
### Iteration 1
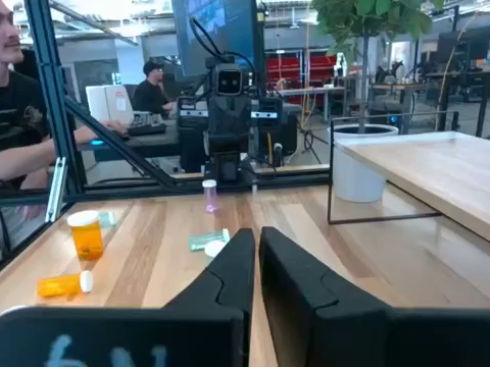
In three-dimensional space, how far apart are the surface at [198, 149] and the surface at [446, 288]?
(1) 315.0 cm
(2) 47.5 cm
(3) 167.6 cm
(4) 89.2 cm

(4)

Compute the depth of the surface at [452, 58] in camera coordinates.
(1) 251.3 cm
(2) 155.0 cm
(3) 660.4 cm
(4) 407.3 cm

(4)

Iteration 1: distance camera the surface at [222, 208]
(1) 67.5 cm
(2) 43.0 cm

(1)

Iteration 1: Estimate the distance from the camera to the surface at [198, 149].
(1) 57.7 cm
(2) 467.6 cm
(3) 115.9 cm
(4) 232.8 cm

(3)


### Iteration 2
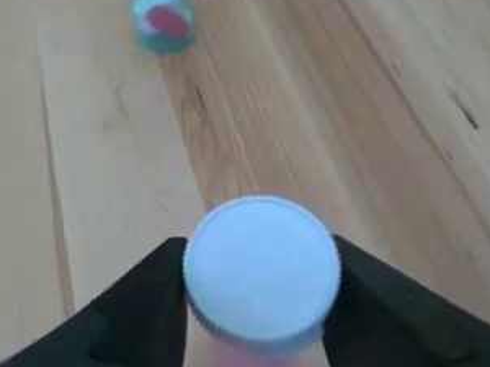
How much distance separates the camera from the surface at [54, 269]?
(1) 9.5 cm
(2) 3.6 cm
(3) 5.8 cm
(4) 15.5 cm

(4)

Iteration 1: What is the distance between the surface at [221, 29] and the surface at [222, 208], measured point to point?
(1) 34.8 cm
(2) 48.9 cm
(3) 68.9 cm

(3)

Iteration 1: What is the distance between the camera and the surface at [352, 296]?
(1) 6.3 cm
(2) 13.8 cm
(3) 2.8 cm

(1)


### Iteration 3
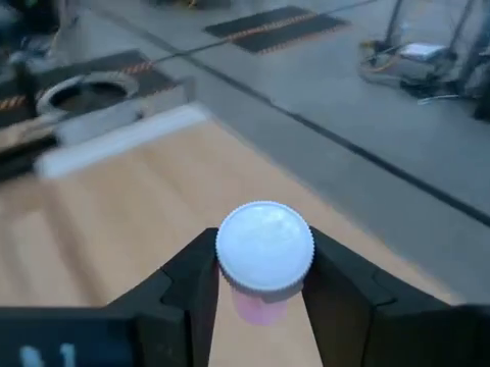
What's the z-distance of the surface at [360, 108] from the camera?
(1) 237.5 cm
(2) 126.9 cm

(1)


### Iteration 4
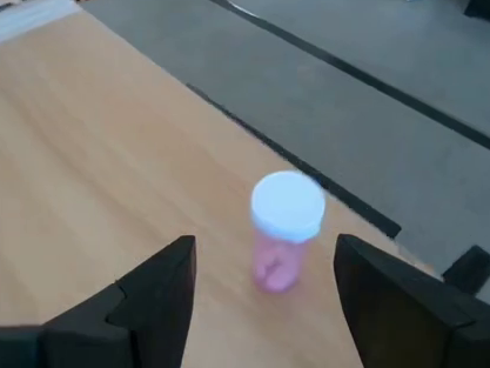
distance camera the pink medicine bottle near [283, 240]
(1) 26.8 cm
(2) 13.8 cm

(2)

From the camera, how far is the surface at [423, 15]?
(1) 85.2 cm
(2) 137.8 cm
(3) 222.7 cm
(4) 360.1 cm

(3)

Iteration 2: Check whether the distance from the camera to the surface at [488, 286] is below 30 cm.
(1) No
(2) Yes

(2)

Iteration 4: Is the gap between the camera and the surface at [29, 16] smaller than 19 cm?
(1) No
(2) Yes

(1)

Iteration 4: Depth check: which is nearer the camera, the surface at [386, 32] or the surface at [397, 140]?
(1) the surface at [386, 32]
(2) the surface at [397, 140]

(2)

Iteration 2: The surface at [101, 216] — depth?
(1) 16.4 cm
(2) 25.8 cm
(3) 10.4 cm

(1)

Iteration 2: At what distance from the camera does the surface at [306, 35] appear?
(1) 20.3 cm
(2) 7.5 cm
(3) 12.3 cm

(1)

